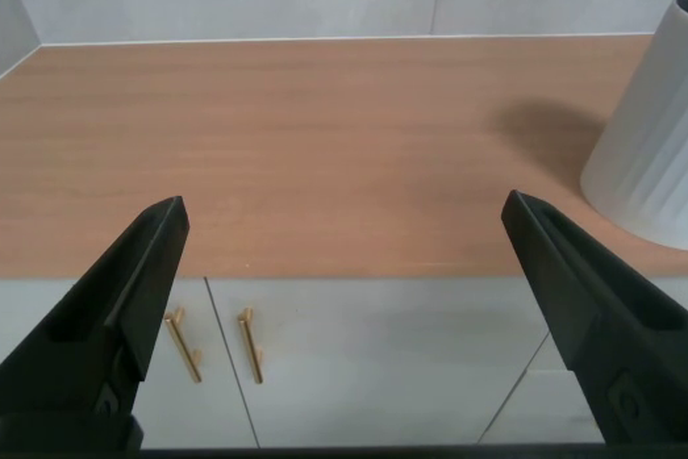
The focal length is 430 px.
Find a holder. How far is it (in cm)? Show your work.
Position in the image: (679, 130)
Opposite edges: (659, 24), (659, 243)
Span in pixels = 243 - 24 = 219 px
Real span ≈ 20.3 cm
Distance = focal length * real span / span in pixels = 430 * 20.3 / 219 = 39.9 cm
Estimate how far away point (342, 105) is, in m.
0.644
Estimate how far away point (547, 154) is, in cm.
54.4
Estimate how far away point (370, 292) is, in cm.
45.6
